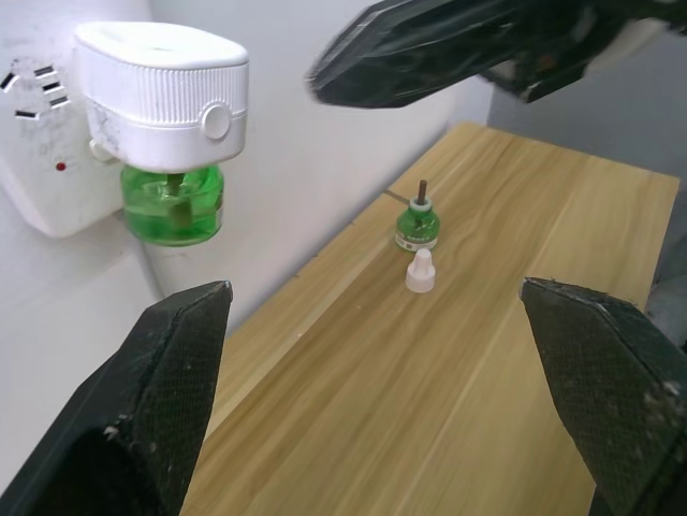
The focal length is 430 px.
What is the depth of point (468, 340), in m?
0.345
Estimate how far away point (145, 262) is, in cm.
26.0
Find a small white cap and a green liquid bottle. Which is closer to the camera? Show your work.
Small white cap: at (420, 273), depth: about 38.3 cm
Green liquid bottle: at (172, 204), depth: about 17.7 cm
Compare the depths: 17.7 < 38.3
Answer: green liquid bottle
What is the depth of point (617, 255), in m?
0.399
